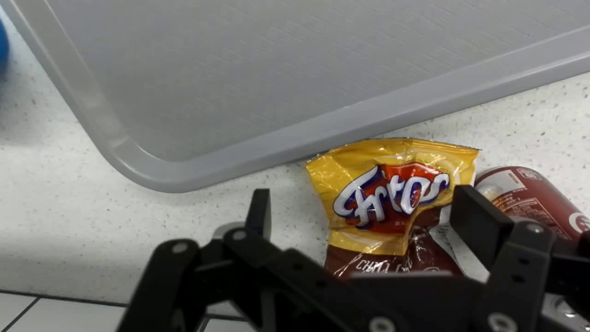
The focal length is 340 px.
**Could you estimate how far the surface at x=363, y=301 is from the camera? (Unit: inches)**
3.0

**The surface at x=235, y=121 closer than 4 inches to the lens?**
No

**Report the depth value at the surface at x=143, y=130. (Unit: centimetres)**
26.4

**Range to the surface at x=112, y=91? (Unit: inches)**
10.0

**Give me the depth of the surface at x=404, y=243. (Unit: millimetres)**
239

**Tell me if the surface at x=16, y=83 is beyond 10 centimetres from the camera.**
Yes

